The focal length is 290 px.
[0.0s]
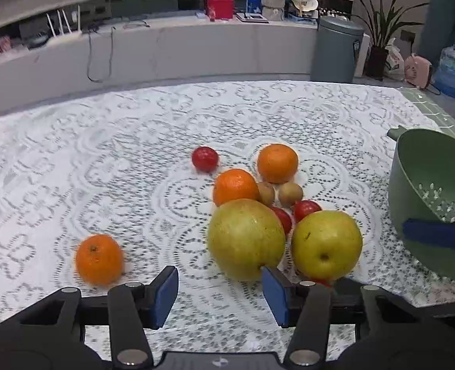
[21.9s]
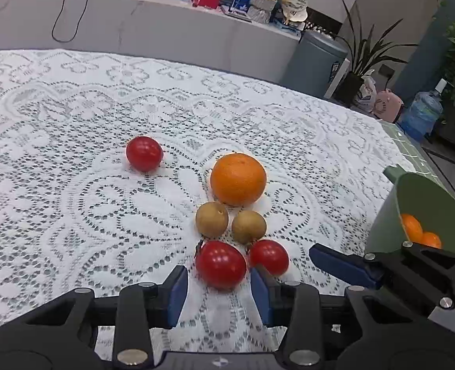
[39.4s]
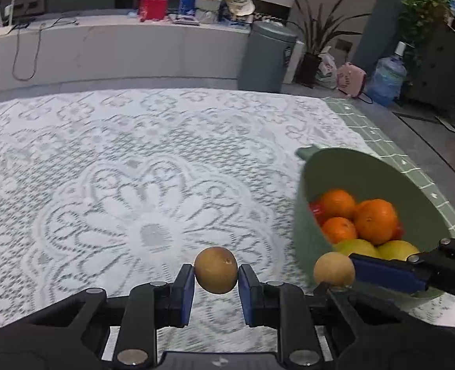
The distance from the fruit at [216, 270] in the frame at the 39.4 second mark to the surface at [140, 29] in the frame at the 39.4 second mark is 146.9 centimetres.
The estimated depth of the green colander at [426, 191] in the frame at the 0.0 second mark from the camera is 33.9 centimetres.
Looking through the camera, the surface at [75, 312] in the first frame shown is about 7.6 centimetres away.
